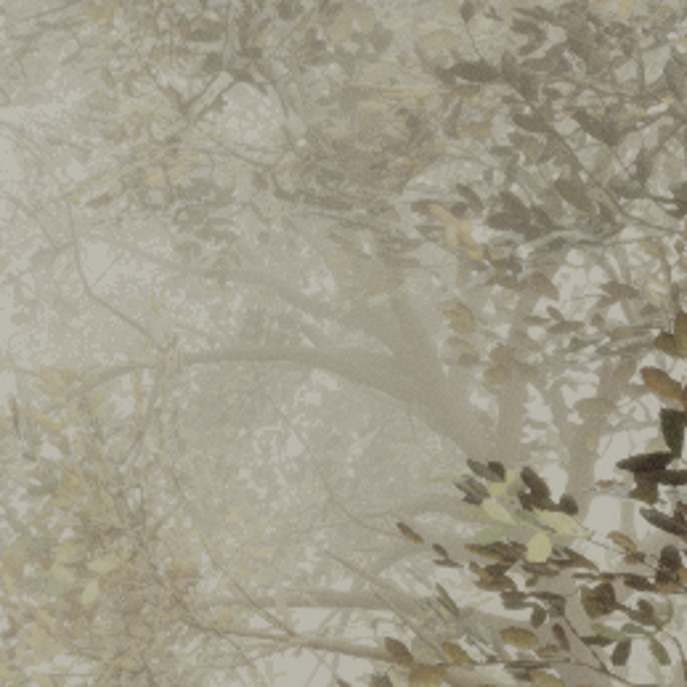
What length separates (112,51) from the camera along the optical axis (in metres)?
6.51

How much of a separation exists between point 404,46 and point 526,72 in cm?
703

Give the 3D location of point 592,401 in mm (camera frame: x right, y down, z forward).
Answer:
(1705, 414, 5974)

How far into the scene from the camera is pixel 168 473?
648 centimetres

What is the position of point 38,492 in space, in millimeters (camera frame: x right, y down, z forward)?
(-2078, 1011, 5612)

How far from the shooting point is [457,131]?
622 cm

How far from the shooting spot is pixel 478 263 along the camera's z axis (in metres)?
5.03

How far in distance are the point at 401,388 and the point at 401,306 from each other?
922 millimetres

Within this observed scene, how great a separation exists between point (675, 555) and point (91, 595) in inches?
145

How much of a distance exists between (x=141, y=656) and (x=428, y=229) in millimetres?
3799

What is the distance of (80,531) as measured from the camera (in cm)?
562

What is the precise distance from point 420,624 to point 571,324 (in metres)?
3.19

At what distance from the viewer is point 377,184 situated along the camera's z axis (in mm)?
5771

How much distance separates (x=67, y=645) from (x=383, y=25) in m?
6.42

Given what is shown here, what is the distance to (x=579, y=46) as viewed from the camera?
174 inches

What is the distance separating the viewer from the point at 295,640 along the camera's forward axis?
615cm

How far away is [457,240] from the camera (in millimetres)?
5121

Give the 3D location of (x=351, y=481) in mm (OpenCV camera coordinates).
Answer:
(73, 1974, 12021)
